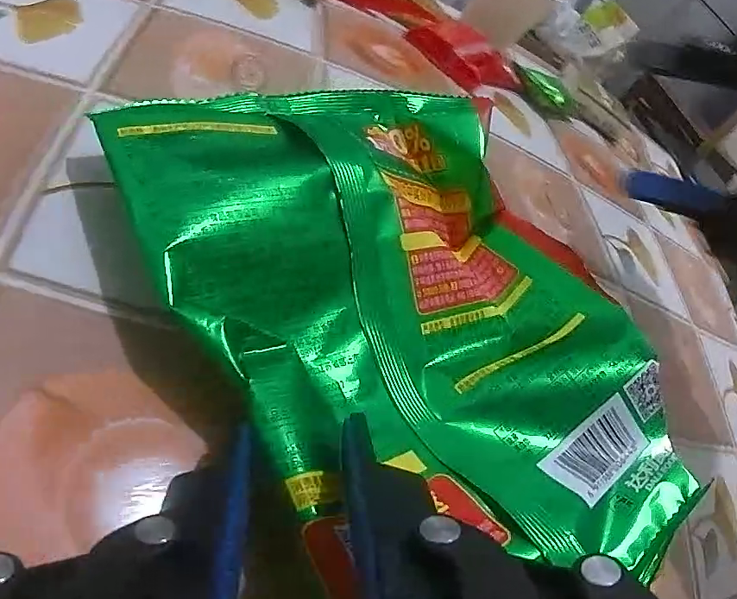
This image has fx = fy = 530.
Q: distance between the point seen at (x=384, y=288) and pixel (x=523, y=335)? Use a full sentence.
The distance separating the point seen at (x=384, y=288) and pixel (x=523, y=335) is roughly 4.6 cm.
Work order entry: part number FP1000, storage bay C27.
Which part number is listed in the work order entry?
FP1000
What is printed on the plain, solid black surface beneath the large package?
The surface is not solid black; it has tan and white squares with decorative motifs.
depth of the point seen at (x=384, y=288)
Use a full sentence.
From the viewpoint of this photo, the point seen at (x=384, y=288) is 15.4 cm away.
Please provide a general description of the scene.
A shiny green foil package with yellow and red printed areas lies on a surface patterned with tan and white squares. Dark gripper fingers with blue edges extend into the view from the bottom, and another dark, blue-edged object appears at the right. Red and green packaging and other items are visible in the background.
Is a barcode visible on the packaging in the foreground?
Yes, it is visible.
